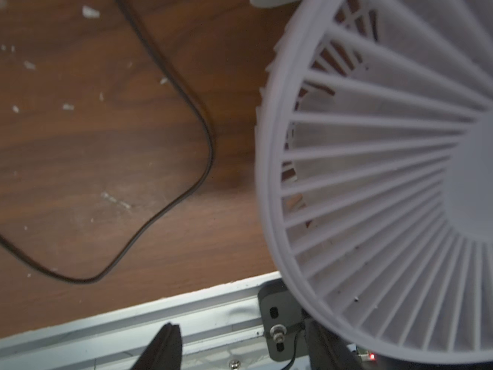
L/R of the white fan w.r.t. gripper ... Right
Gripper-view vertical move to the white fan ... Up
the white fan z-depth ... 7 centimeters
